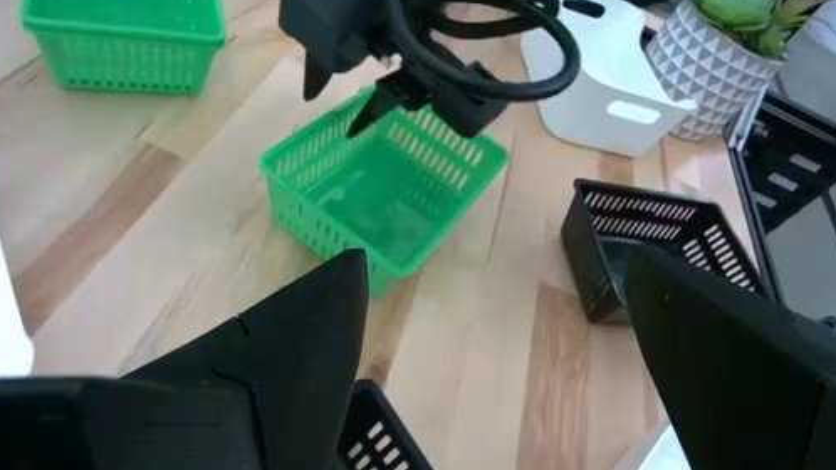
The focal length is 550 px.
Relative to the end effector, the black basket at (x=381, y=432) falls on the left.
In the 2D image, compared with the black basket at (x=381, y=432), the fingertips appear higher.
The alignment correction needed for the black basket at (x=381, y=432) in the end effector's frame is 4.1 centimetres left and 14.9 centimetres down.
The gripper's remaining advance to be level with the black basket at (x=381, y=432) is 10.7 centimetres.
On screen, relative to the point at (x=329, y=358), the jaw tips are higher.
